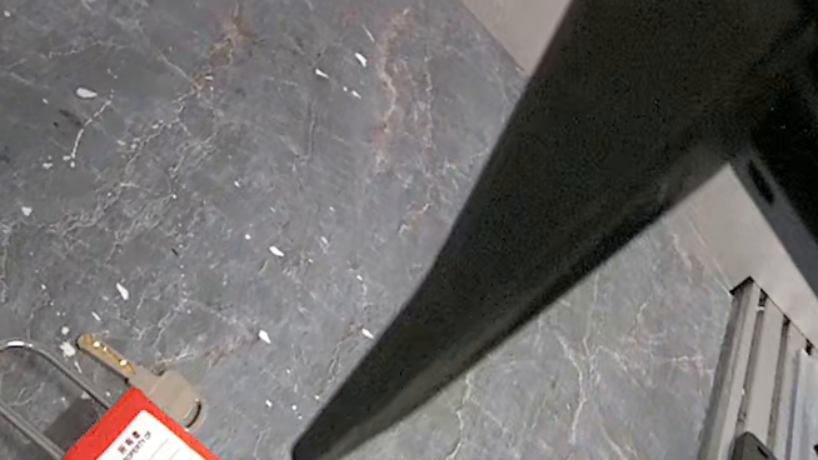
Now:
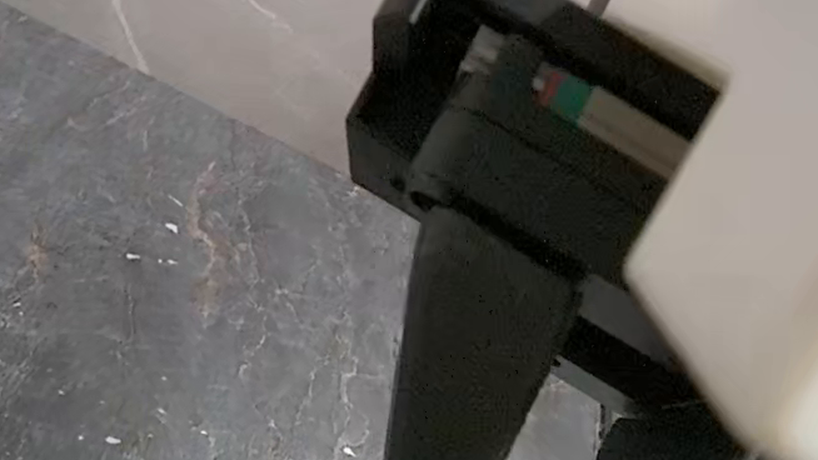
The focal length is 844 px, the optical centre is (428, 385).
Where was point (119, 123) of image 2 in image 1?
out of view
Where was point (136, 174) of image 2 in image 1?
out of view
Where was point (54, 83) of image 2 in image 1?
out of view
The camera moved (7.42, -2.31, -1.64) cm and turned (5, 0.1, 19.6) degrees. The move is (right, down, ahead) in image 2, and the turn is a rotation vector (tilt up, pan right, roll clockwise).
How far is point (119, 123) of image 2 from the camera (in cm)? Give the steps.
Match in image 1: out of view, so can't triangulate
Depth by eye ≈ 64.3 cm
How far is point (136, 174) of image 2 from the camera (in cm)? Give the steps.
Match in image 1: out of view, so can't triangulate
Depth by eye ≈ 59.9 cm
